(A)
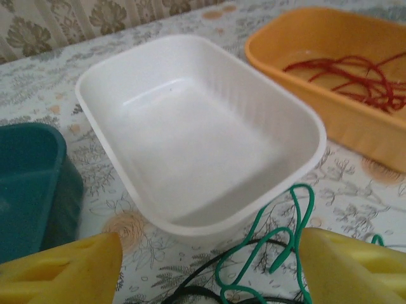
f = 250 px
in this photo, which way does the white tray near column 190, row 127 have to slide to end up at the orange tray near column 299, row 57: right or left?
right

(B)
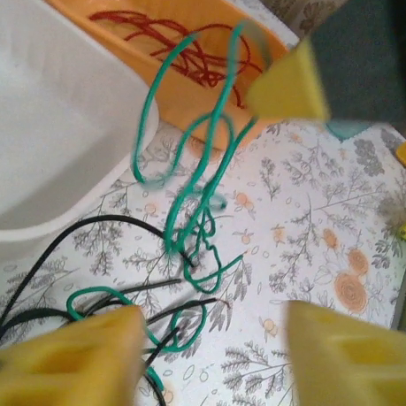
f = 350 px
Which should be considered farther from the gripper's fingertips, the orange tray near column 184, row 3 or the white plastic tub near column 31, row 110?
the orange tray

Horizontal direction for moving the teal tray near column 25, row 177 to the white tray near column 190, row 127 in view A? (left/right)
right

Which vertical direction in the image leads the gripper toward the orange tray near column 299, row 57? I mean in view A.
up

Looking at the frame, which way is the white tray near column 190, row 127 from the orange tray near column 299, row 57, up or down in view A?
down

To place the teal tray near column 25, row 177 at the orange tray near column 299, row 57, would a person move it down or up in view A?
up

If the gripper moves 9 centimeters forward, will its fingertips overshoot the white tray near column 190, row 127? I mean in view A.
no

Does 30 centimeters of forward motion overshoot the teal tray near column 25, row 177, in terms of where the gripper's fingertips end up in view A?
yes

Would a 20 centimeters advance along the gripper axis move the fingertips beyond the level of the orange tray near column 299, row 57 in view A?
no

